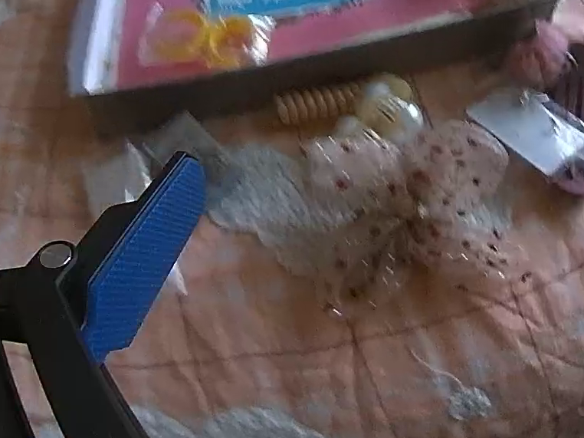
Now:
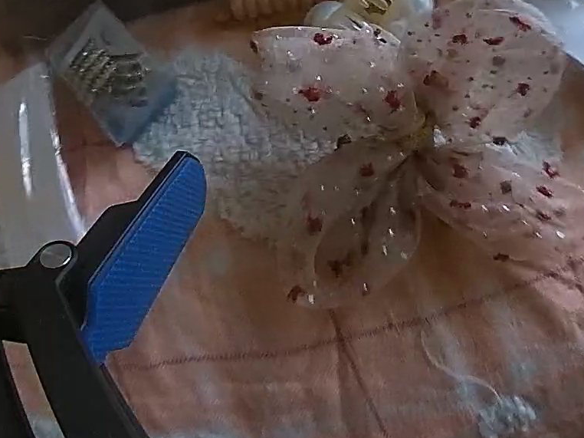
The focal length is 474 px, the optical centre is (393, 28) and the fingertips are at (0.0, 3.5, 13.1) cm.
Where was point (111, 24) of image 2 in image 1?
[195, 127]
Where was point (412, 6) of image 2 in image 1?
[408, 123]
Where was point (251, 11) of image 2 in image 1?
[295, 120]
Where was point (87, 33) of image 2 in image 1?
[177, 133]
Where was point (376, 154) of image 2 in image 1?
[381, 221]
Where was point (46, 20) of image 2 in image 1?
[134, 116]
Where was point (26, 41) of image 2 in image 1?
[125, 136]
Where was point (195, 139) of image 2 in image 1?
[255, 208]
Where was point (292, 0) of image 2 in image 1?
[323, 112]
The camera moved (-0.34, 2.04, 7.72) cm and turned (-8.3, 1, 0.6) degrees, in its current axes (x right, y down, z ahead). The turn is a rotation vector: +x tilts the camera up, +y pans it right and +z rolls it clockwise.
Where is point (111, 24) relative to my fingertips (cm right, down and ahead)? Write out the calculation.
Match in image 1: (195, 127)
Lens distortion: too large to triangulate
Depth by eye ≈ 14.5 cm
Right of the camera ≈ -9.9 cm
Down from the camera ≈ -0.1 cm
Offset = (right, down, depth) − fingertips = (-9.9, -0.1, 14.5) − (0.0, 3.5, 13.1) = (-9.9, -3.6, 1.4) cm
Between the fingers? no
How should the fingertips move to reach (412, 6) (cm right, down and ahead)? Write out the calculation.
Match in image 1: (408, 123)
Lens distortion: small
With the camera's turn undone = (408, 123) rotated by (8.3, -1, -0.6) degrees = (400, 53)
Disparity in y = 53 − 6 = 47 px
Pixels from centre = 53 − 28 = 25 px
Depth = (focal length × move down − pixels from centre × move ahead) ÷ disparity = (474 × 2.04 − 25 × 7.72) ÷ 47 = (966.96 − 193) ÷ 47 = 773.96 ÷ 47 = 16.5 cm
Right of the camera = (x − centre x) × depth ÷ focal length = (412 − 393) × 16.5 ÷ 474 = 0.7 cm
Down from the camera = (y − centre y) × depth ÷ focal length = (6 − 28) × 16.5 ÷ 474 = -0.8 cm
Offset = (right, down, depth) − fingertips = (0.7, -0.8, 16.5) − (0.0, 3.5, 13.1) = (0.7, -4.3, 3.4) cm
Between the fingers? no
